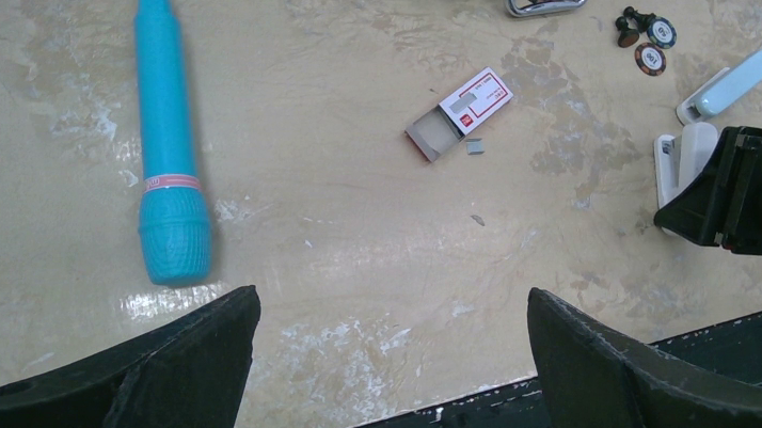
Input: how far is the opened staple box seen at (459, 114) in front of gripper along the direction its pointing
Answer in meters. Just the number.
Output: 0.26
Input: How far forward is the blue pen-like cylinder seen at (170, 143), measured from the fingertips along where the gripper points (meters)? Just the number.
Output: 0.17
Input: How far do I need to slide sideways to line up with the blue pen-like cylinder seen at (170, 143) (meters)? Just the number. Use signs: + is right.
Output: -0.16
Input: How far left/right must the TCP travel to sit in line with the opened staple box seen at (459, 114) (meters)? Just the number. Count right as positive.
Output: +0.05
